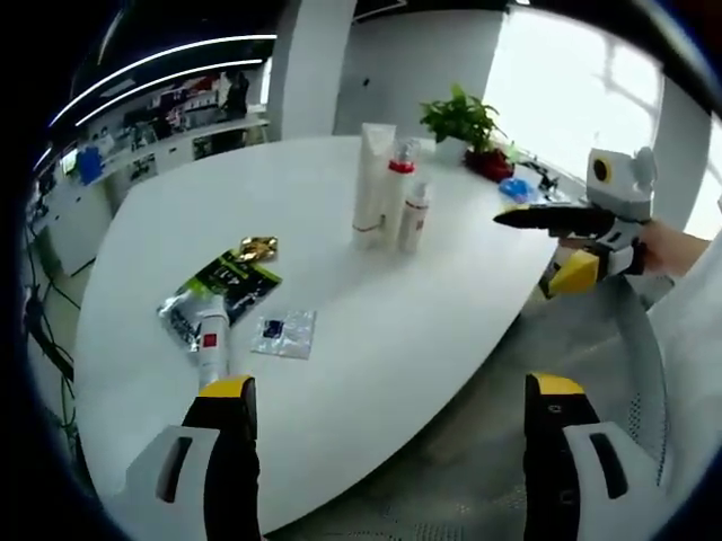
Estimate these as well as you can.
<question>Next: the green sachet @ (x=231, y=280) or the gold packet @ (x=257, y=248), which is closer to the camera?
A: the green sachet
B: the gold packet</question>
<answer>A</answer>
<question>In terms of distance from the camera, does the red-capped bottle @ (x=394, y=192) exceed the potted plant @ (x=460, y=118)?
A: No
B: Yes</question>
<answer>A</answer>
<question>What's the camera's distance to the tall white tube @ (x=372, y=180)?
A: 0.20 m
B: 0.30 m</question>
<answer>B</answer>
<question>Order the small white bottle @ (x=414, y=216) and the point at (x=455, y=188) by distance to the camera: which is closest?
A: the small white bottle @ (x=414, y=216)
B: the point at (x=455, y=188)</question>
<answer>A</answer>
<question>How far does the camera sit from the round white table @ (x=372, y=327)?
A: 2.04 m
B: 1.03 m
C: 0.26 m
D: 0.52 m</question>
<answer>C</answer>
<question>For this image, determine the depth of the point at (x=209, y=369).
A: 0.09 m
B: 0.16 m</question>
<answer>B</answer>
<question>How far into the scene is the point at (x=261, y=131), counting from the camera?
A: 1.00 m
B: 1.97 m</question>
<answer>B</answer>
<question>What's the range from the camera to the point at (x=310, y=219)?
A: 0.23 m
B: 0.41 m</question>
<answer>B</answer>
